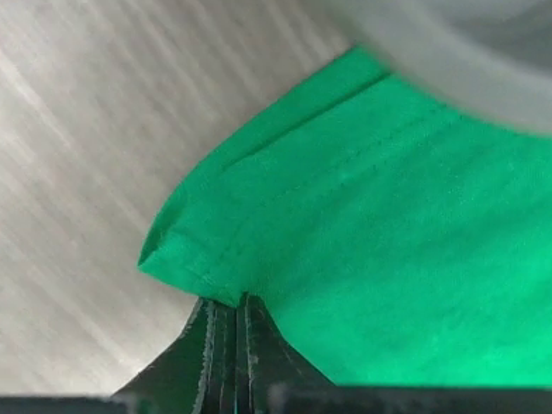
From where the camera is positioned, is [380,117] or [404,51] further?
[380,117]

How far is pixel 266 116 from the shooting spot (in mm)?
142

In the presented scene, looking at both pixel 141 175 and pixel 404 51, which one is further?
pixel 141 175

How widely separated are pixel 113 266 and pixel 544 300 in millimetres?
124

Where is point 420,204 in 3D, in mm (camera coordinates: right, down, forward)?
(39, 0, 151)

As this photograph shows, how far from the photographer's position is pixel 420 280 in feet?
0.516

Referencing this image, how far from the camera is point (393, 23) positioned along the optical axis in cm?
7.8

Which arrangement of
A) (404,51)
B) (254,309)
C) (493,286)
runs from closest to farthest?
(404,51) < (254,309) < (493,286)

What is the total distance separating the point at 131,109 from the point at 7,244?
4.9 centimetres

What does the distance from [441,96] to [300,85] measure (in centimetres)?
6.2

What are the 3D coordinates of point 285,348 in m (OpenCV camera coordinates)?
(0.002, 0.027, 0.103)

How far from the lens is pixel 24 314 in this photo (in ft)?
0.481

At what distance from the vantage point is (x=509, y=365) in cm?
16.9

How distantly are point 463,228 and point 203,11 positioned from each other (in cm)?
8.9

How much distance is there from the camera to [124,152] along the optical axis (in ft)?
0.458

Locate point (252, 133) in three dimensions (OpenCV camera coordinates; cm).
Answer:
(-0.6, -1.9, 14.2)

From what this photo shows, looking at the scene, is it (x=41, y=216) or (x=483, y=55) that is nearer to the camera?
(x=483, y=55)

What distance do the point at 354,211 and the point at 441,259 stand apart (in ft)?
0.096

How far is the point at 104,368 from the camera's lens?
0.504ft

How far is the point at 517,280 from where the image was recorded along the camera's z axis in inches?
6.34

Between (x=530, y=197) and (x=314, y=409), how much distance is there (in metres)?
0.140

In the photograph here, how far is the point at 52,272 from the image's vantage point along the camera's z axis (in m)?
0.145

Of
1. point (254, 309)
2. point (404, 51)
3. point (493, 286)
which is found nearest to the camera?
point (404, 51)
